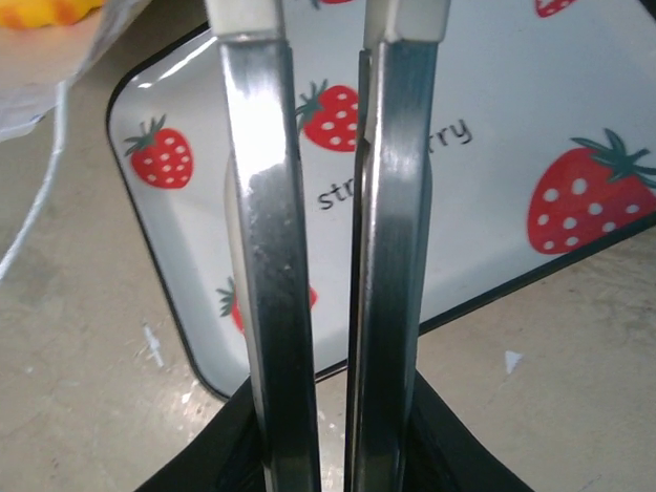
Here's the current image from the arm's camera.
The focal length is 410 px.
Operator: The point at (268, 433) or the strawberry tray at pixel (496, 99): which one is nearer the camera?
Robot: the point at (268, 433)
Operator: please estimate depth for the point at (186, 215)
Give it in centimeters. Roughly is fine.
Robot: 30 centimeters
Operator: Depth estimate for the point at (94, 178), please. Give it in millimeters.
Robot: 327 millimeters
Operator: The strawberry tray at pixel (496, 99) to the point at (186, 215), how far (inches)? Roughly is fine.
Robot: 9 inches
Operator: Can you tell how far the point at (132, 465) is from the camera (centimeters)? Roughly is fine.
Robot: 29 centimeters
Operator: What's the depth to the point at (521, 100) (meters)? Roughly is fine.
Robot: 0.26 meters
